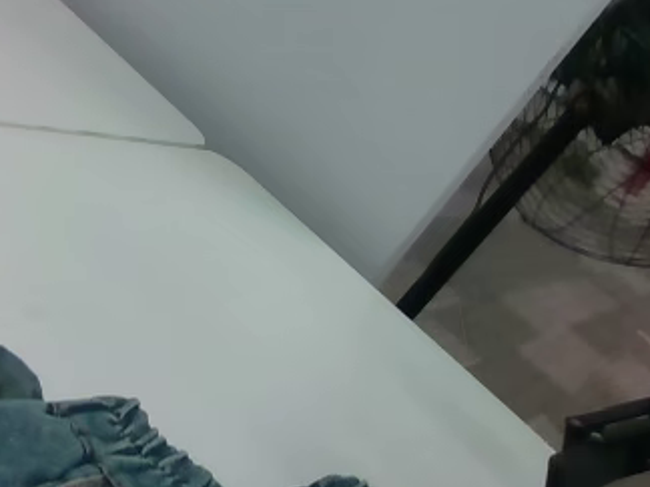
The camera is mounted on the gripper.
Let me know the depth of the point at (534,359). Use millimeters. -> That's 3663 millimeters.
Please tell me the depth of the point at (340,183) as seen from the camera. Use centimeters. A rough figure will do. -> About 92 centimeters from the camera.
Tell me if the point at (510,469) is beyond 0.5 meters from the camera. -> yes
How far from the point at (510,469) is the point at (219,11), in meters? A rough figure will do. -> About 0.43 meters.
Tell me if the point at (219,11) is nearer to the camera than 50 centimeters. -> no
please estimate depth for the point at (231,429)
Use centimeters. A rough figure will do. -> It's about 53 centimeters away.
